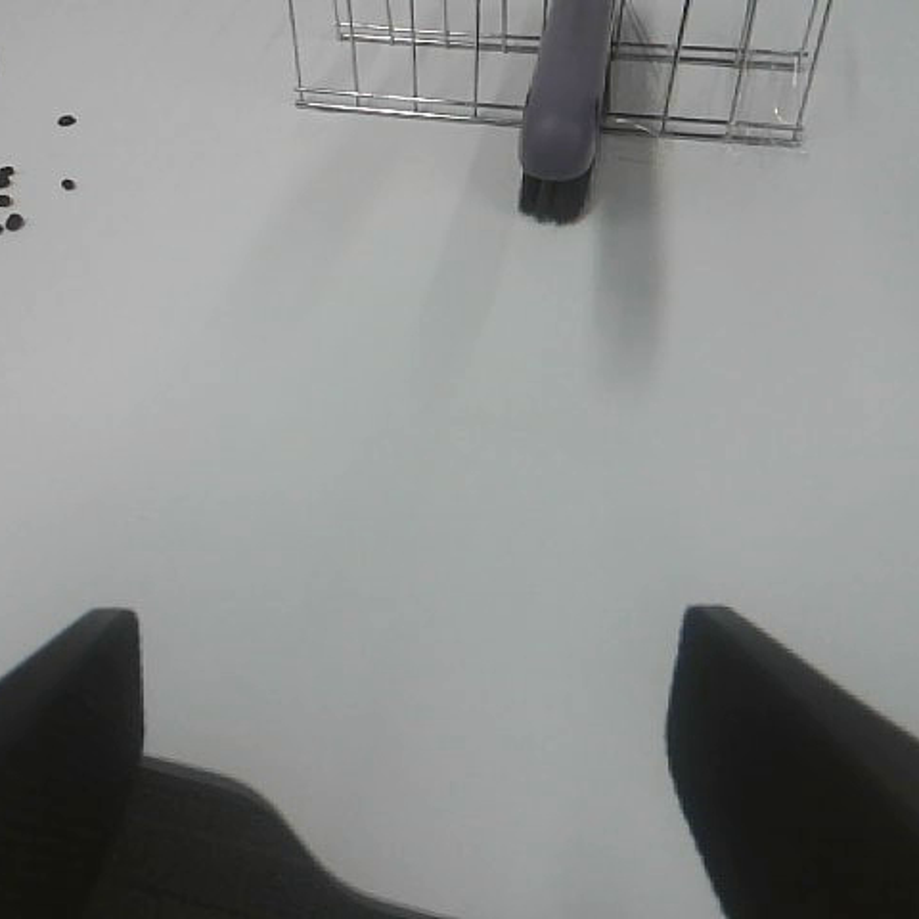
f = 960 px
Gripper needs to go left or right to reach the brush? right
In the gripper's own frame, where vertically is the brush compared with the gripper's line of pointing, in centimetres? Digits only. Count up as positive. +5.3
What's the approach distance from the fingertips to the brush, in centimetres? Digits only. 25.8
